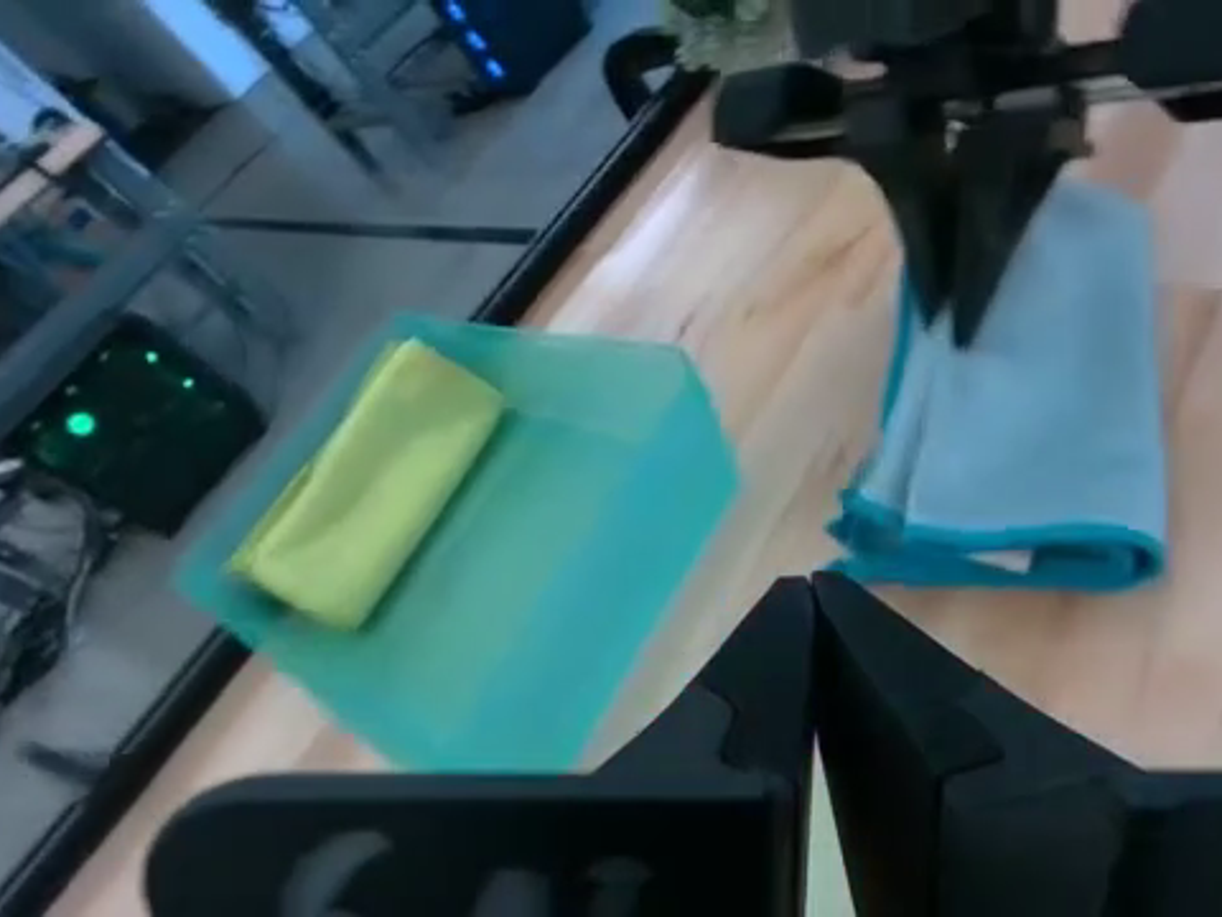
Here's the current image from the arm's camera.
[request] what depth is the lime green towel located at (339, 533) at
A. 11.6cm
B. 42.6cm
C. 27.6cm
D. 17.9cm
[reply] B
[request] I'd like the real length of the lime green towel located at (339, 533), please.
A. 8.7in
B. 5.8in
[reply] B
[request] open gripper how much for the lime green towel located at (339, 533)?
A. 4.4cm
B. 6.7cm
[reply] B
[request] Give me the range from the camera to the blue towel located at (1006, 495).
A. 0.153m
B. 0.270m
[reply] B
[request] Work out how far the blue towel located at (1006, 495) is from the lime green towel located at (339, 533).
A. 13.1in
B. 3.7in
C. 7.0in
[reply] A
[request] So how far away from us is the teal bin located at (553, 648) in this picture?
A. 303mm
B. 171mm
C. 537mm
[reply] A
